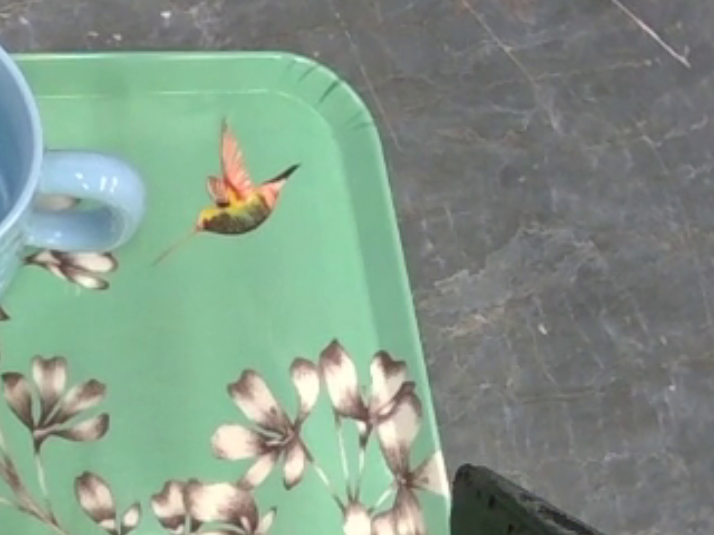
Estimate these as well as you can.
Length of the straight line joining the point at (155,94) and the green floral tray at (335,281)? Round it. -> 11 cm
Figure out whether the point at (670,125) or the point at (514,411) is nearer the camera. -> the point at (514,411)
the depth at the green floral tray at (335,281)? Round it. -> 43 cm
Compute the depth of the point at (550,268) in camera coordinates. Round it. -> 49 cm
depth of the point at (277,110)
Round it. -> 44 cm
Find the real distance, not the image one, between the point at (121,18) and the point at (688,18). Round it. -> 32 cm
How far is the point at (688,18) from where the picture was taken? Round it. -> 58 cm
